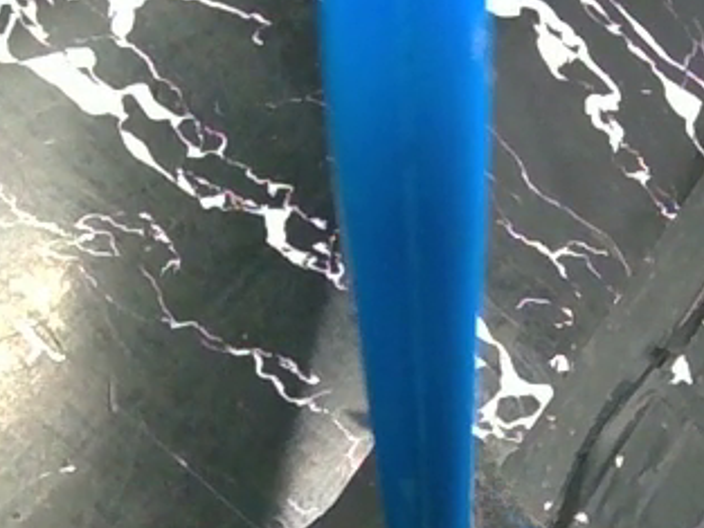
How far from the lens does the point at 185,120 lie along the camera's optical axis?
0.32 meters

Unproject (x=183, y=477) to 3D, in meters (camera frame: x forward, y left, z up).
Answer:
(0.280, 0.047, -0.061)

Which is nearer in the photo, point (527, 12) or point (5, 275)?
point (5, 275)

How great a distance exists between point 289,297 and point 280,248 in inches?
0.66

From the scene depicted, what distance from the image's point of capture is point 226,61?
33.0cm

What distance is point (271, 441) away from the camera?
29.2 cm

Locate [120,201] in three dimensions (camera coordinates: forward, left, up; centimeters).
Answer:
(30.2, 6.8, 1.8)

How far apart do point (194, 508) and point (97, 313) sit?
0.06 m

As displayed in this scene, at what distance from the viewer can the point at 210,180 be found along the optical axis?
12.36 inches

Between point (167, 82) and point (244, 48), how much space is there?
0.03m

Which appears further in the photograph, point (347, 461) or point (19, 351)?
point (347, 461)

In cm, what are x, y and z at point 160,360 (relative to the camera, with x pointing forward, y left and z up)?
(29.0, 5.5, -2.9)

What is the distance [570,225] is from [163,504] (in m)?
0.18

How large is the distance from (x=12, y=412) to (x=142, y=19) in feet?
0.43

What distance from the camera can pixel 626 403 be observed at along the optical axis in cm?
34.2

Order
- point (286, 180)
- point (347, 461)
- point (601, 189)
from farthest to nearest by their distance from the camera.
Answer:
1. point (601, 189)
2. point (286, 180)
3. point (347, 461)

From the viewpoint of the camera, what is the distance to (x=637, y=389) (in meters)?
0.35

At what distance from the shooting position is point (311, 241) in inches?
12.56

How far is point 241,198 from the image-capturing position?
1.035ft

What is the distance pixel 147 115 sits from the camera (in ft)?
1.03

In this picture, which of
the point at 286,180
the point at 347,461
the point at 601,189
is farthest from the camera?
the point at 601,189

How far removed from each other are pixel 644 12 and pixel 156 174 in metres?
0.22
